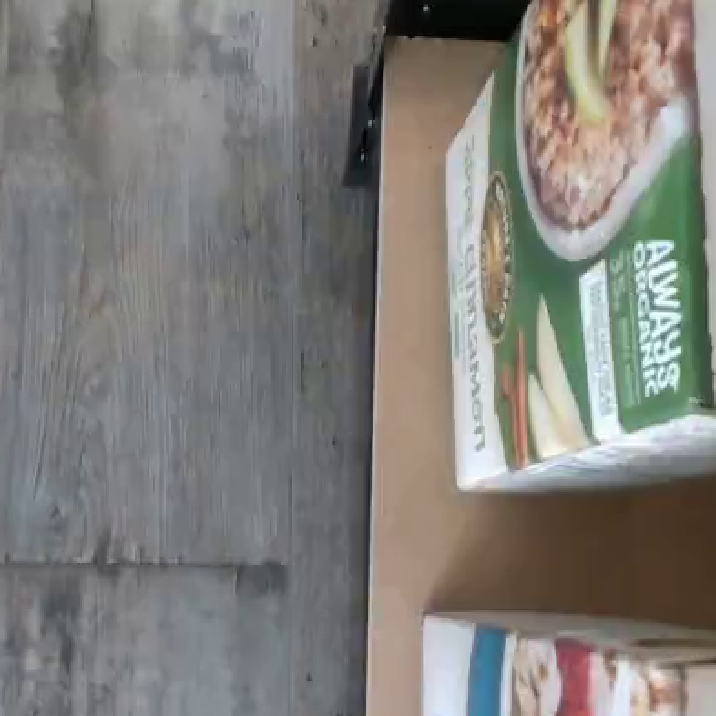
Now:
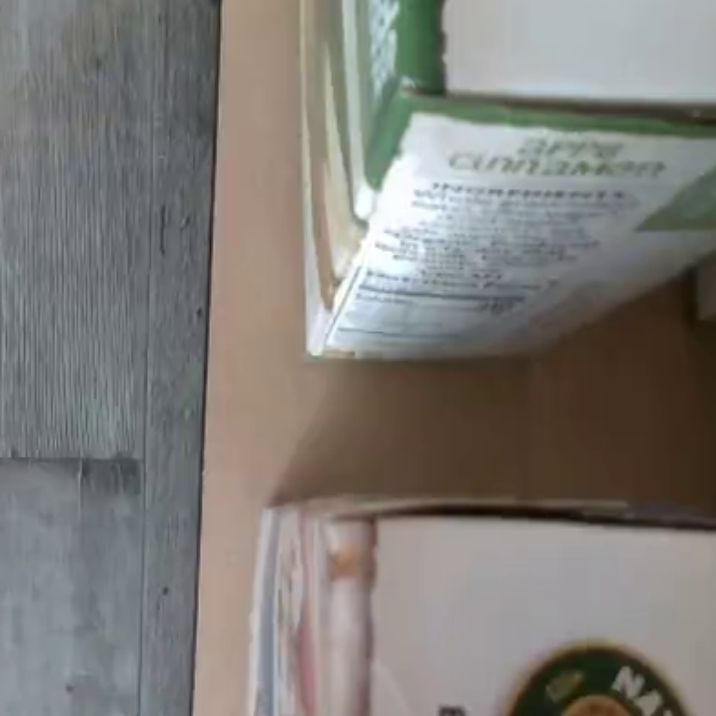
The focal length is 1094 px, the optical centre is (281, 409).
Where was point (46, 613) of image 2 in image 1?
[208, 697]
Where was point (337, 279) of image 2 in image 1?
[540, 459]
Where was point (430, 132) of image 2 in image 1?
[695, 421]
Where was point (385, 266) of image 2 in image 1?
[591, 459]
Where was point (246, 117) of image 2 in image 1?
[401, 298]
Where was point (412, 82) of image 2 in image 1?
[695, 400]
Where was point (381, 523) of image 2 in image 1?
[688, 669]
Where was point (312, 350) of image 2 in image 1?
[463, 486]
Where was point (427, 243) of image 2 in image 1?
[638, 453]
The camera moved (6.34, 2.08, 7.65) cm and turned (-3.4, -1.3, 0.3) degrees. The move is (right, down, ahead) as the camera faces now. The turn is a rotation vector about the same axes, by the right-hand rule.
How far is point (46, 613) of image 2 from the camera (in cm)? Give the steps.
Same point in image 1: (208, 697)
Lens distortion: small
With the camera's turn undone = (208, 697) rotated by (3.4, 1.3, -0.3) degrees = (235, 629)
Parallax in x = 235 - 46 = 189 px
Pixels from centre = 235 - 281 = -46 px
Depth = (focal length · move right - pixels from centre · move ahead) / parallax = (1094 · 6.34 - (-46) · 7.65) / 189 = (6935.96 - (-351.9)) / 189 = 7287.86 / 189 = 38.6 cm
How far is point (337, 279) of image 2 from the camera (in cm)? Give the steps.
Same point in image 1: (540, 459)
Lens distortion: small
With the camera's turn undone = (540, 459) rotated by (3.4, 1.3, -0.3) degrees = (566, 393)
Parallax in x = 566 - 337 = 229 px
Pixels from centre = 566 - 281 = 285 px
Depth = (focal length · move right - pixels from centre · move ahead) / parallax = (1094 · 6.34 - 285 · 7.65) / 229 = (6935.96 - 2180.25) / 229 = 4755.71 / 229 = 20.8 cm
